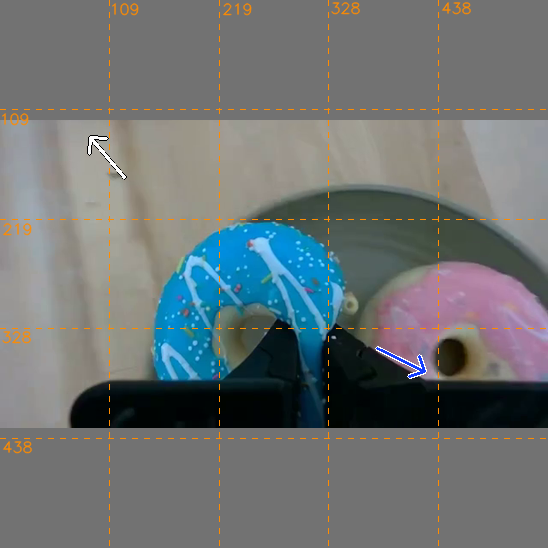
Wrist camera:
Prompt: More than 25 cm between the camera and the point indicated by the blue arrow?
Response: no

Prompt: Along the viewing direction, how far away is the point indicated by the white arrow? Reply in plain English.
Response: I'd say 18.1 cm.

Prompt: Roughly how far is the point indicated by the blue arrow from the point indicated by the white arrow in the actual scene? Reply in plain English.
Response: roughly 23.3 cm

